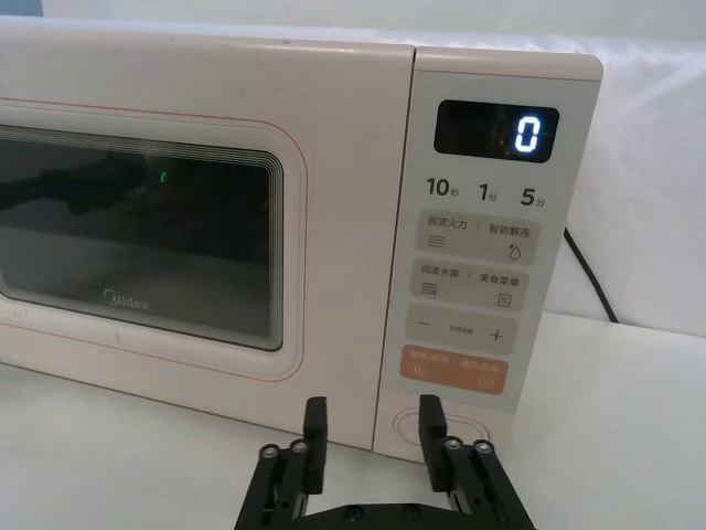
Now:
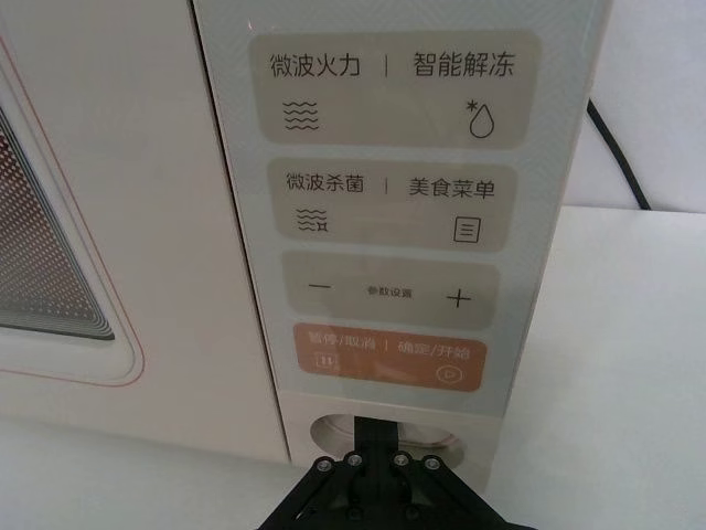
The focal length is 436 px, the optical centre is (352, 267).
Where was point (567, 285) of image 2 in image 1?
[553, 366]
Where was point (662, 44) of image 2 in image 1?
[618, 209]
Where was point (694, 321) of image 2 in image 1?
[642, 399]
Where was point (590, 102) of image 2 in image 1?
[572, 240]
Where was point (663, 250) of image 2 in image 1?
[625, 351]
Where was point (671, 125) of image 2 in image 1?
[628, 262]
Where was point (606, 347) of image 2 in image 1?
[579, 408]
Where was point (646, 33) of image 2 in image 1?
[607, 201]
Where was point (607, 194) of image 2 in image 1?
[585, 307]
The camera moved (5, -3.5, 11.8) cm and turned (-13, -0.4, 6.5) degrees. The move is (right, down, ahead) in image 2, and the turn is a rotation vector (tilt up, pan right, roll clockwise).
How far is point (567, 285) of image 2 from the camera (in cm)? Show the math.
Same point in image 1: (553, 366)
Lens distortion: small
Without the rotation = (553, 366) rotated by (13, 0.4, -6.5) degrees = (557, 243)
Shift in y = 243 − 285 = -42 px
Pixels from centre = 243 − 267 = -24 px
Depth = (focal length × move down − pixels from centre × move ahead) ÷ shift = (436 × (-3.5) − (-24) × 11.8) ÷ (-42) = (-1526 − (-283.2)) ÷ (-42) = -1242.8 ÷ (-42) = 29.6 cm
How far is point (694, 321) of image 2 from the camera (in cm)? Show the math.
Same point in image 1: (642, 399)
Lens distortion: small
Without the rotation = (642, 399) rotated by (13, 0.4, -6.5) degrees = (644, 264)
Shift in y = 264 − 321 = -57 px
Pixels from centre = 264 − 267 = -3 px
Depth = (focal length × move down − pixels from centre × move ahead) ÷ shift = (436 × (-3.5) − (-3) × 11.8) ÷ (-57) = (-1526 − (-35.4)) ÷ (-57) = -1490.6 ÷ (-57) = 26.2 cm
